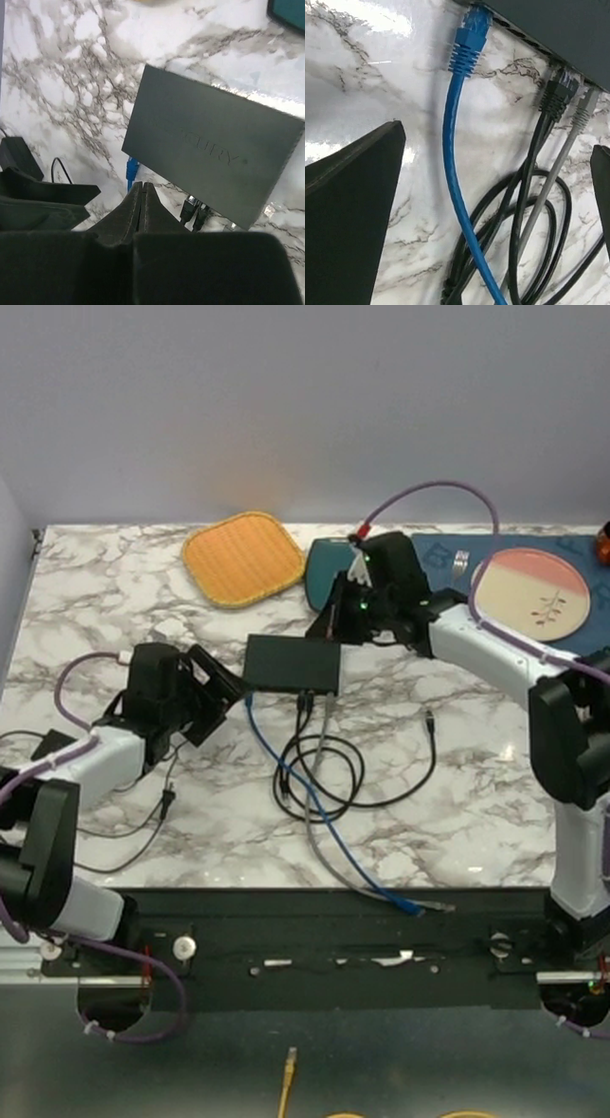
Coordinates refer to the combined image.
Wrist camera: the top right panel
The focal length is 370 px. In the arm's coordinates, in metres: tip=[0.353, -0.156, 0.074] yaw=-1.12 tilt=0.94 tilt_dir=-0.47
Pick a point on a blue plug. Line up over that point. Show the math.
Blue plug: pixel (467, 42)
Spot straight below the gripper: (412, 116)
Offset right in the image ≈ 0.022 m
Offset up in the image ≈ 0.037 m
Image right, in the arm's axes = (cos(yaw), sin(yaw)) = (cos(-1.12), sin(-1.12)) = (0.436, -0.900)
Image up, in the arm's axes = (-sin(yaw), cos(yaw)) = (0.900, 0.436)
Move = offset right × image right + offset up × image up = 0.022 × (0.436, -0.900) + 0.037 × (0.900, 0.436) = (0.043, -0.004) m
New position = tip + move = (0.353, -0.156) + (0.043, -0.004) = (0.396, -0.160) m
Length of the move = √(0.043² + (-0.004)²) = 0.043 m
Lined up before the move (within 0.02 m)? 0.043 ≥ 0.02, so no
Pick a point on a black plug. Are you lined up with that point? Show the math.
Black plug: pixel (558, 91)
Spot straight below the gripper: (412, 116)
Offset right in the image ≈ 0.099 m
Offset up in the image ≈ -0.007 m (measured in the arm's xy plane; from this camera angle, the point appears above the landing spot)
Image right, in the arm's axes = (cos(yaw), sin(yaw)) = (cos(-1.12), sin(-1.12)) = (0.436, -0.900)
Image up, in the arm's axes = (-sin(yaw), cos(yaw)) = (0.900, 0.436)
Move = offset right × image right + offset up × image up = 0.099 × (0.436, -0.900) + (-0.007) × (0.900, 0.436) = (0.037, -0.092) m
New position = tip + move = (0.353, -0.156) + (0.037, -0.092) = (0.390, -0.248) m
Length of the move = √(0.037² + (-0.092)²) = 0.099 m
Lined up (within 0.02 m)? 0.099 ≥ 0.02, so no
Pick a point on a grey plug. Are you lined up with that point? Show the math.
Grey plug: pixel (584, 102)
Spot straight below the gripper: (412, 116)
Offset right in the image ≈ 0.137 m
Offset up in the image ≈ -0.026 m (measured in the arm's xy plane; from this camera angle, the point appears above the landing spot)
Image right, in the arm's axes = (cos(yaw), sin(yaw)) = (cos(-1.12), sin(-1.12)) = (0.436, -0.900)
Image up, in the arm's axes = (-sin(yaw), cos(yaw)) = (0.900, 0.436)
Move = offset right × image right + offset up × image up = 0.137 × (0.436, -0.900) + (-0.026) × (0.900, 0.436) = (0.036, -0.135) m
New position = tip + move = (0.353, -0.156) + (0.036, -0.135) = (0.389, -0.291) m
Length of the move = √(0.036² + (-0.135)²) = 0.140 m
Lined up (within 0.02 m)? 0.140 ≥ 0.02, so no
